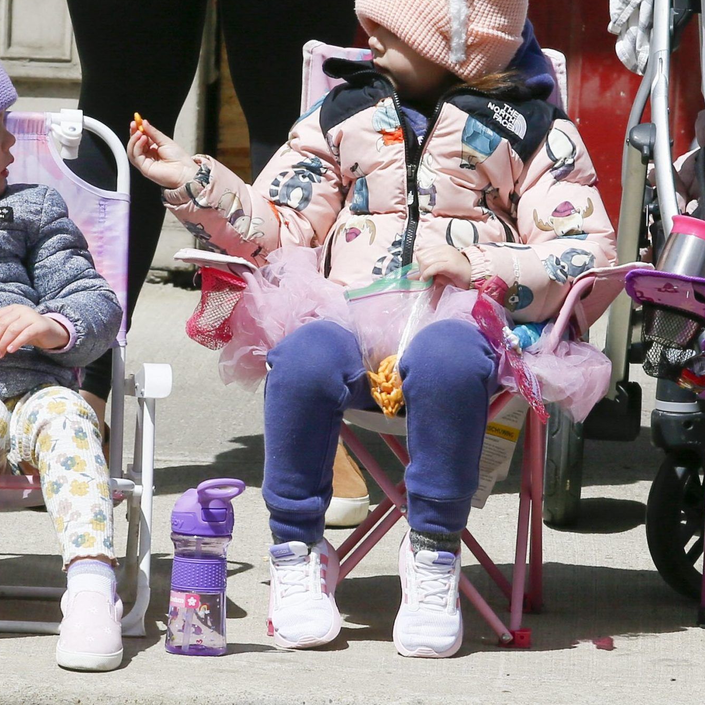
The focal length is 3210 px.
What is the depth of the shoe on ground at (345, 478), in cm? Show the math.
Edge pixels: (342, 440), (327, 526)
Physical span ≈ 20.7 cm
Span in pixels = √((342 - 327)² + (526 - 440)²) = 87 px
Distance = focal length · physical span / span in pixels = 3210 · 20.7 / 87 = 763.8 cm
